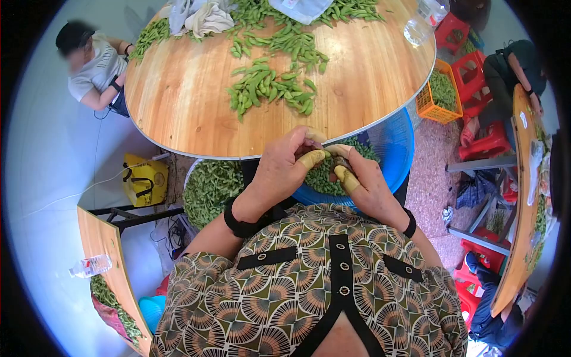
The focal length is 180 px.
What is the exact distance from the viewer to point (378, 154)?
1.791 ft

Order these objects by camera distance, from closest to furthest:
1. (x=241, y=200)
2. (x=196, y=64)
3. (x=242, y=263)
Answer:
1. (x=242, y=263)
2. (x=241, y=200)
3. (x=196, y=64)

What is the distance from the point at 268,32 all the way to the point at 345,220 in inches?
18.13

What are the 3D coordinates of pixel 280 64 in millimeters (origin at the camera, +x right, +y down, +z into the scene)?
(-9, -236, 340)

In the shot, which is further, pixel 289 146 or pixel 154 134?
pixel 154 134

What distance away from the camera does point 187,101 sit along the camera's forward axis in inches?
14.55

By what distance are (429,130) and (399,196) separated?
3.148 ft

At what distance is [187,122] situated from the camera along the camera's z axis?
1.201 feet

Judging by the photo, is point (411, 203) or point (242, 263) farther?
point (411, 203)

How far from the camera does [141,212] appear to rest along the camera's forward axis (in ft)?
3.57

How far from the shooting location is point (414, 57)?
0.30 m

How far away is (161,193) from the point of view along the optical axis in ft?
3.61

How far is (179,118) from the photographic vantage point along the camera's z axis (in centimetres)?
37.1

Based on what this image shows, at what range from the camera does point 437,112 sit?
2.751 ft

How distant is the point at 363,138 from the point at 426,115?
862 millimetres

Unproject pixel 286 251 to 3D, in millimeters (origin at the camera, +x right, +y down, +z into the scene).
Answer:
(2, 94, 213)

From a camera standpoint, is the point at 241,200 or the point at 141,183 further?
the point at 141,183

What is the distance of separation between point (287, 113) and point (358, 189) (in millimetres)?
192

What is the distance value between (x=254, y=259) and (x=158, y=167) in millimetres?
1274

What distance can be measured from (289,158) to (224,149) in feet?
0.56

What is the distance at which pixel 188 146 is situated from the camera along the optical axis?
365 millimetres

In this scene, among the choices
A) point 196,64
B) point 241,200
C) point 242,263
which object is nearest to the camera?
point 242,263

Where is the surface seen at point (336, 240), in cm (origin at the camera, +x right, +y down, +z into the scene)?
(6.8, 8.4, 22.1)
